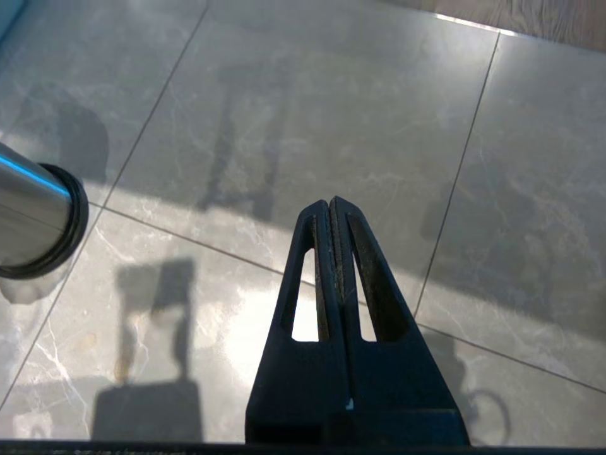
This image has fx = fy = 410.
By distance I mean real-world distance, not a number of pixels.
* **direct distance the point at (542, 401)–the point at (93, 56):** 1.063 meters
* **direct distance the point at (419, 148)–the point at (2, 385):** 0.852 meters
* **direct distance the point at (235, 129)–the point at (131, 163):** 0.212 meters
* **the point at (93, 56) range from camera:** 0.864 meters
